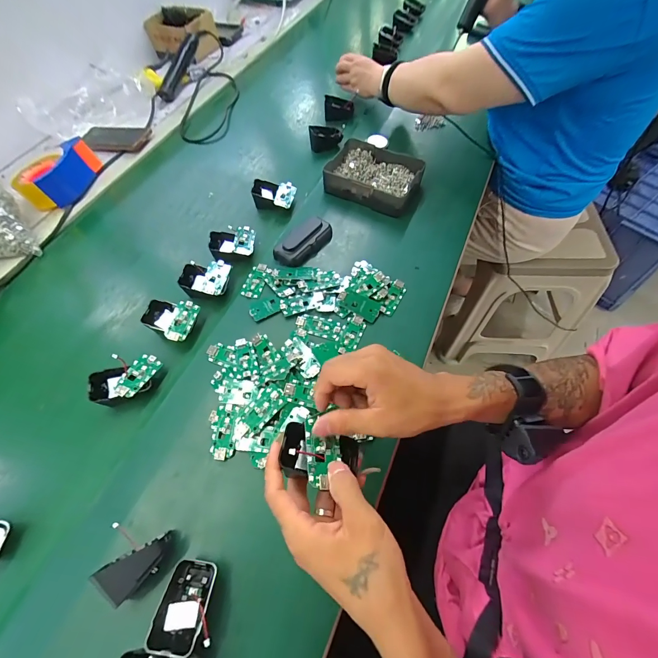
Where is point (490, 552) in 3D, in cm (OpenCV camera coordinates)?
(20.0, 27.6, 41.6)

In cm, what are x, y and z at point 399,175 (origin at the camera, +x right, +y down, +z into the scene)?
(13.2, -28.8, 63.1)

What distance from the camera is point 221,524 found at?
37.9 cm

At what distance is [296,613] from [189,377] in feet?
0.982

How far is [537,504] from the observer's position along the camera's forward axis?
12.83 inches

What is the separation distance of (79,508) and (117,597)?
0.126 meters

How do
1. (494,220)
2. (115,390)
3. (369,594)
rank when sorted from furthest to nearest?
1. (494,220)
2. (115,390)
3. (369,594)

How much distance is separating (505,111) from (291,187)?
406 millimetres

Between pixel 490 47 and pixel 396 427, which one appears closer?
pixel 396 427

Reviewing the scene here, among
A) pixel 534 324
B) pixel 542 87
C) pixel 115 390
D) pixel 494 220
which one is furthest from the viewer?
pixel 534 324

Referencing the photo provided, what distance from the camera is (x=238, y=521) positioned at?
381 mm

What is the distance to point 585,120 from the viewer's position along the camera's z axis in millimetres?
584

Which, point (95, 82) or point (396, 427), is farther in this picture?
point (95, 82)

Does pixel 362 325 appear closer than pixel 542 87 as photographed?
Yes

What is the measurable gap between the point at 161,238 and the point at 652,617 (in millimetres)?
803

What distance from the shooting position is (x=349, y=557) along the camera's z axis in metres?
0.229

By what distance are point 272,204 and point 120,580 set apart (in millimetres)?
557

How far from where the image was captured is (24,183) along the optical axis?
62.6 centimetres

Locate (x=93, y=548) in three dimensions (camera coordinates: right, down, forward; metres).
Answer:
(-0.259, 0.241, 0.369)

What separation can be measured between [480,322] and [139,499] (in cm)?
98.4

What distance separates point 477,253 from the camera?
33.25 inches

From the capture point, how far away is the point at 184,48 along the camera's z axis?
0.839 meters

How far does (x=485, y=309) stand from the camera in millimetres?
995
